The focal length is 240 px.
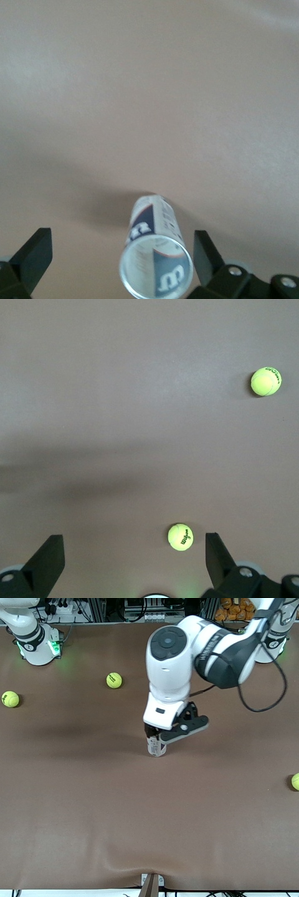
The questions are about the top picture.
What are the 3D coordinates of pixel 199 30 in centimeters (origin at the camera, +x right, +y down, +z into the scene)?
(9.0, -21.5, 44.3)

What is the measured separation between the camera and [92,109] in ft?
1.468

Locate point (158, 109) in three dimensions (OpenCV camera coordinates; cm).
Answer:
(1.7, -7.4, 44.9)

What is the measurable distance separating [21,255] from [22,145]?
1.263 ft

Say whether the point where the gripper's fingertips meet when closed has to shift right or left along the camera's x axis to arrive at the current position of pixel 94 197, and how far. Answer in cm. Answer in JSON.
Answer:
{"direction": "left", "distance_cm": 8.6}

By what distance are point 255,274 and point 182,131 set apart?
308 mm

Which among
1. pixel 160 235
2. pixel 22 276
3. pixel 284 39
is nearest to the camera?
pixel 22 276

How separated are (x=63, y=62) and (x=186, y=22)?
9.37 inches

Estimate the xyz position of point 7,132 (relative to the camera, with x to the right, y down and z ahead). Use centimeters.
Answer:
(-27.3, -3.3, 44.8)

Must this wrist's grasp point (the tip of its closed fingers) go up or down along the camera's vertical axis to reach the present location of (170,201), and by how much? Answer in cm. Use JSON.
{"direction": "down", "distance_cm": 3.4}

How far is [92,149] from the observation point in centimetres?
45.1

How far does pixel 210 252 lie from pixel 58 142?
1.284 ft

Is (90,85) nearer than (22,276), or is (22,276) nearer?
(22,276)

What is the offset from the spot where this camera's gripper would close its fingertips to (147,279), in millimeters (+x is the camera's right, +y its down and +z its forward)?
(16, 88, 116)

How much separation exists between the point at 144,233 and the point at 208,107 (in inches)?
10.63

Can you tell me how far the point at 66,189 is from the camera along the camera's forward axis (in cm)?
45.4

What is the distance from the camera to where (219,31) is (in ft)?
1.454

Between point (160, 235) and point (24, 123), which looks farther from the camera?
point (24, 123)

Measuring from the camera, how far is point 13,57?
17.40 inches

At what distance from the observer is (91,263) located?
1.511 ft

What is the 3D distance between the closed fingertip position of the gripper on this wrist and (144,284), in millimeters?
143

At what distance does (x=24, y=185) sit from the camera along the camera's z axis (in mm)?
453

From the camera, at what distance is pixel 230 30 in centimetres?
44.3

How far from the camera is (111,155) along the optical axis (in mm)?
451

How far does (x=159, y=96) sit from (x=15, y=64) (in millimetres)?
278

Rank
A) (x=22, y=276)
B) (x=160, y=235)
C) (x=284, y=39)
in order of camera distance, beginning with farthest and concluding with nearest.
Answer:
(x=284, y=39) > (x=160, y=235) > (x=22, y=276)
